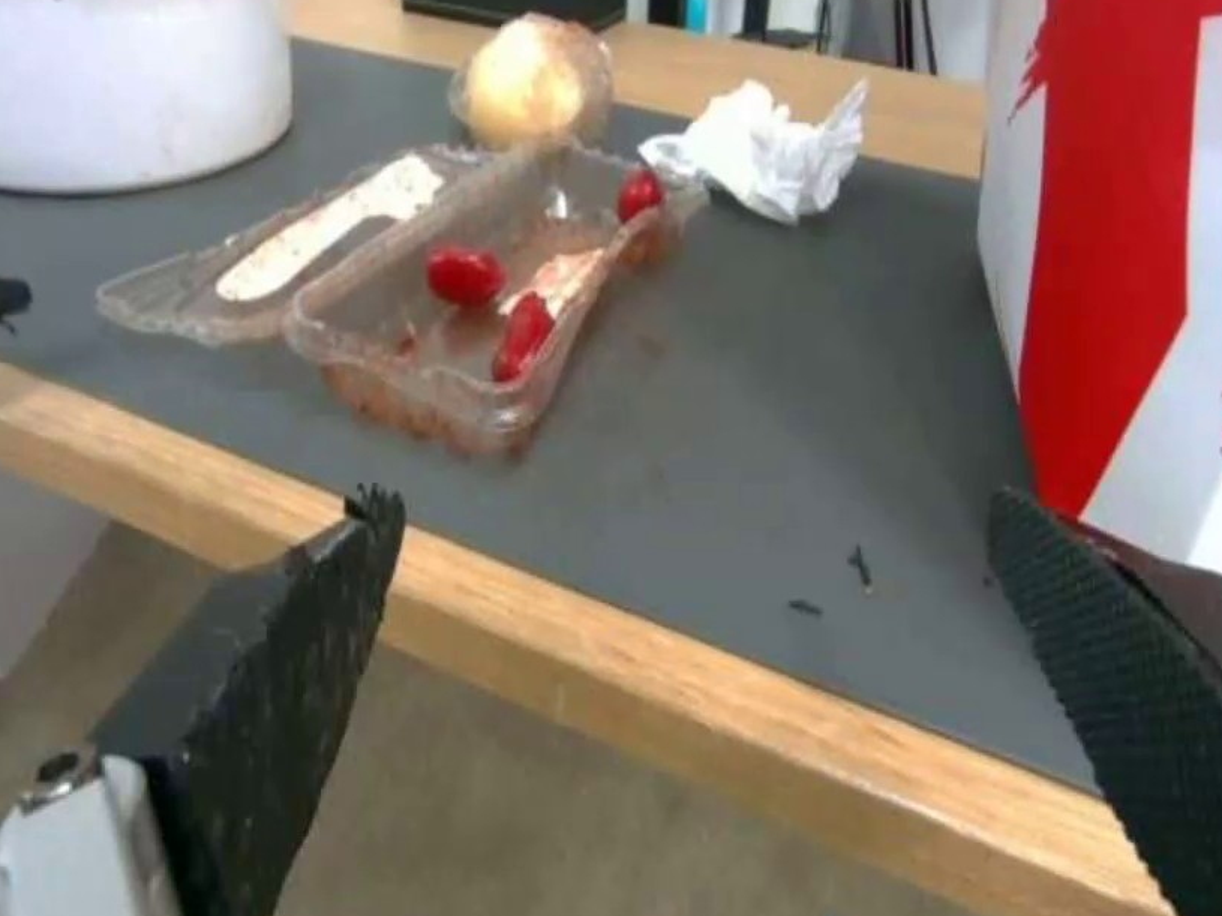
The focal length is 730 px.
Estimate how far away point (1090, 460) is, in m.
0.21
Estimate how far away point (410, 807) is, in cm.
107.7
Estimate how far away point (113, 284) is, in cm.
31.0
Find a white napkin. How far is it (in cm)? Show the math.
Location: (777, 164)
Endpoints: (640, 152), (858, 152)
Size in the image = 858 - 640 = 218 px
Real size ~ 13.7 cm
Distance from the camera = focal length * real size / size in the image = 730 * 13.7 / 218 = 45.9 cm
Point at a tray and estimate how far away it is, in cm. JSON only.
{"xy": [552, 224], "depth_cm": 40.1}
